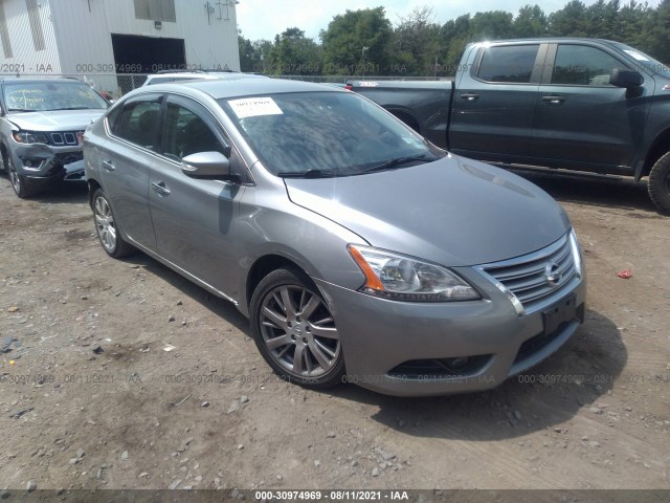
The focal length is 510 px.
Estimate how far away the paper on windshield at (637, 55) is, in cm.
609.8
